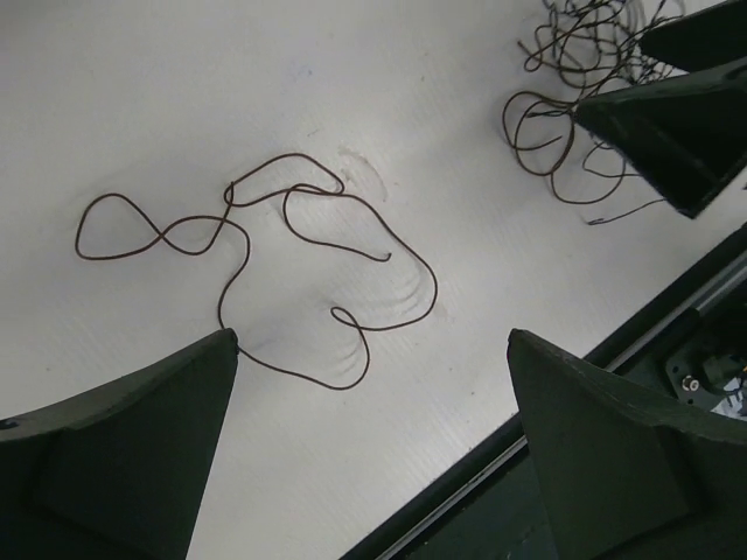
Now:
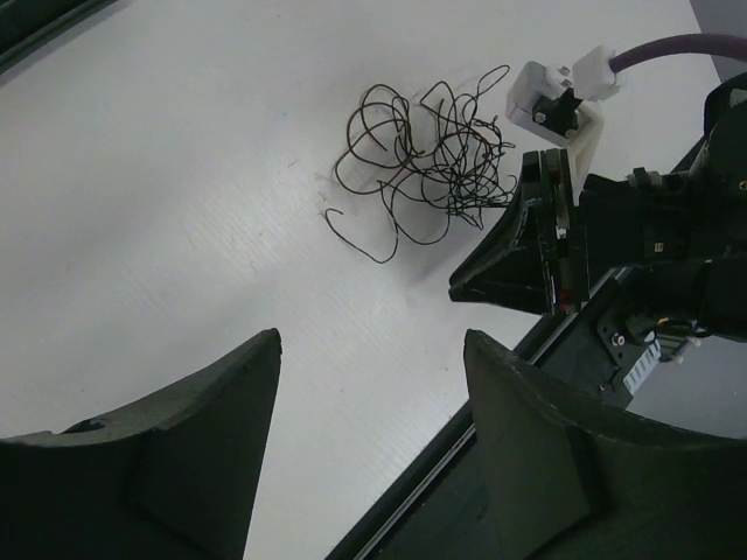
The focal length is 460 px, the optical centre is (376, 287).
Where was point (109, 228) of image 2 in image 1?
[91, 188]
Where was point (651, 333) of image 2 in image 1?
[735, 380]
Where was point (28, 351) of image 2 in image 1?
out of view
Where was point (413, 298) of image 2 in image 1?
[443, 306]
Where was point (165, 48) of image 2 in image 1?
out of view
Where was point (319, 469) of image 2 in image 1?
[308, 488]
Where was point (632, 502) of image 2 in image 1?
on the gripper
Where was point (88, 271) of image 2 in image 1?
[63, 235]
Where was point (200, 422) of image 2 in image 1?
on the gripper
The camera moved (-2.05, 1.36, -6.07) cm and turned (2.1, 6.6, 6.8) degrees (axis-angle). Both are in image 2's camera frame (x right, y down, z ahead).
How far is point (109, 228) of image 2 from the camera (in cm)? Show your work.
Match in image 1: (91, 188)
Lens distortion: small
Without the rotation = (91, 188) rotated by (-2.1, -6.6, -6.8) degrees = (4, 238)
Disparity in x = 4 - 109 = -105 px
Pixels from centre = 4 - 376 = -372 px
Depth = (focal length * move right - pixels from centre * move ahead) / disparity = (460 * (-2.05) - (-372) * (-6.07)) / (-105) = (-943 - 2258.04) / (-105) = -3201.04 / (-105) = 30.5 cm
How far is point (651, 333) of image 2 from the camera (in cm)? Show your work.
Match in image 1: (735, 380)
Lens distortion: small
Without the rotation = (735, 380) rotated by (-2.1, -6.6, -6.8) degrees = (667, 352)
Disparity in y = 352 - 333 = 19 px
Pixels from centre = 352 - 287 = 65 px
Depth = (focal length * move down - pixels from centre * move ahead) / disparity = (460 * 1.36 - 65 * (-6.07)) / 19 = (625.6 - (-394.55)) / 19 = 1020.15 / 19 = 53.7 cm
